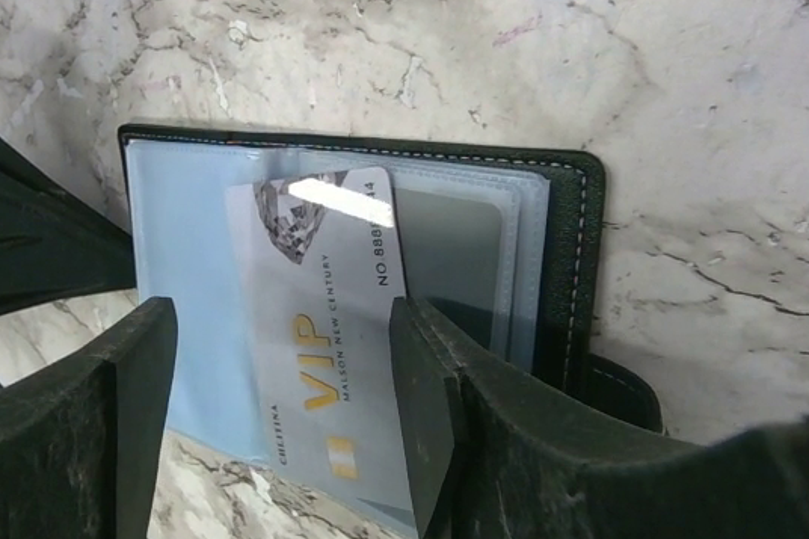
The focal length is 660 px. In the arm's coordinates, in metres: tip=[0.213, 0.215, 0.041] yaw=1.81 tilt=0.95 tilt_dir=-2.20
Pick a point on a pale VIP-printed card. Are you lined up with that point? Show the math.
Pale VIP-printed card: pixel (313, 224)
Going straight down, the gripper lands at: (346, 288)
Gap right in the image: about -0.011 m
Gap up in the image: about 0.015 m
Image right, in the arm's axes = (cos(yaw), sin(yaw)) = (cos(1.81), sin(1.81)) = (-0.237, 0.972)
Image up, in the arm's axes = (-sin(yaw), cos(yaw)) = (-0.972, -0.237)
Move = gap right * image right + gap up * image up = -0.011 * (-0.237, 0.972) + 0.015 * (-0.972, -0.237) = (-0.012, -0.014) m
Target = tip + move = (0.213, 0.215) + (-0.012, -0.014) = (0.201, 0.201) m
Distance to move = sqrt((-0.012)^2 + (-0.014)^2) = 0.018 m
Lined up (within 0.02 m)? 0.018 < 0.02, so yes
